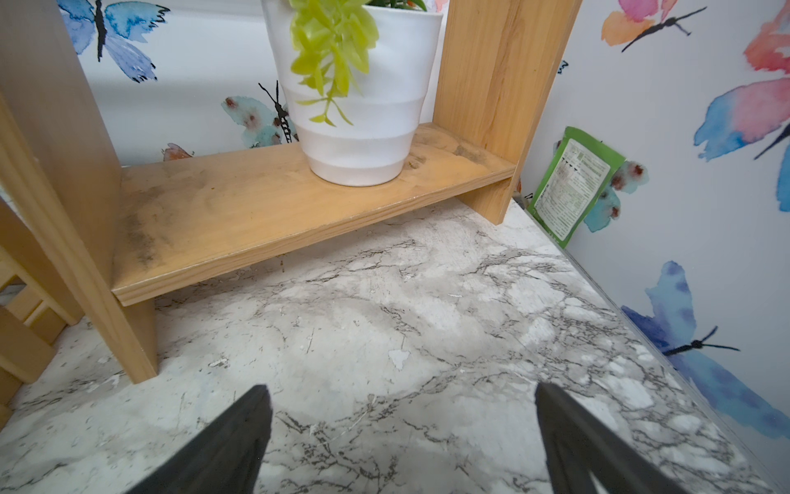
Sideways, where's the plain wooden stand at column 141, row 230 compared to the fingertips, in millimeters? left by 165 millimeters
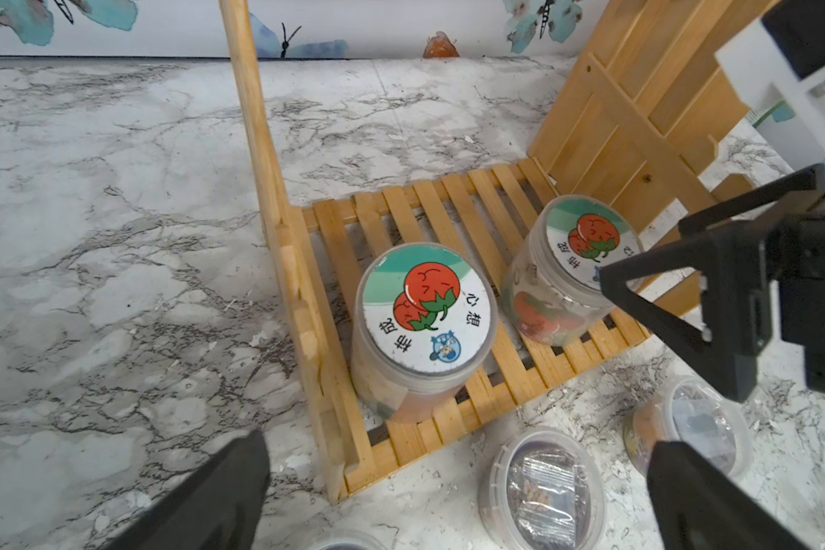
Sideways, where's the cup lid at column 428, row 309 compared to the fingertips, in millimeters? left by 16 millimeters
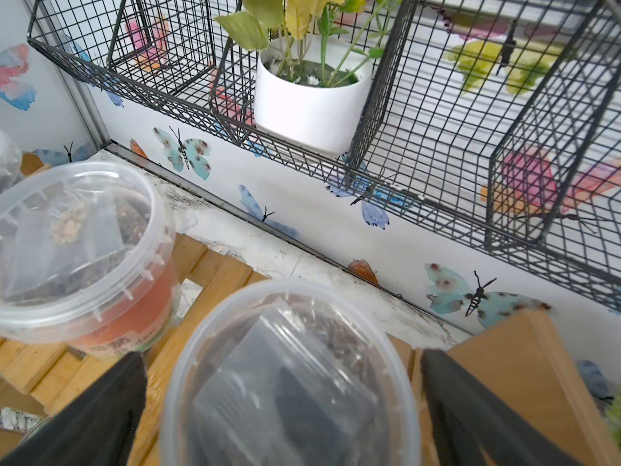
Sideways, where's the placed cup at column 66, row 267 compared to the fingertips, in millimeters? left by 73 millimeters
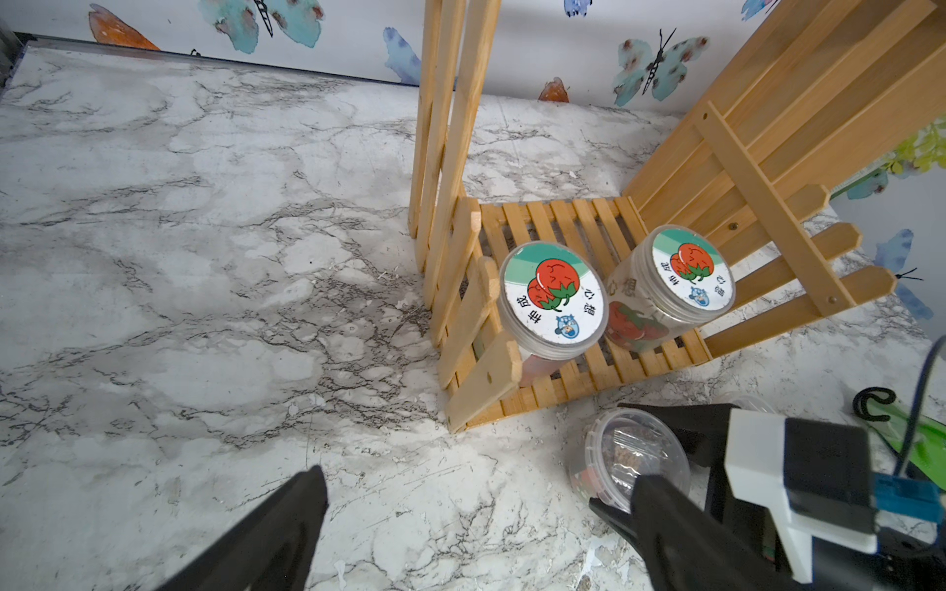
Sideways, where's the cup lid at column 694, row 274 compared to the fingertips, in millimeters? right by 177 millimeters
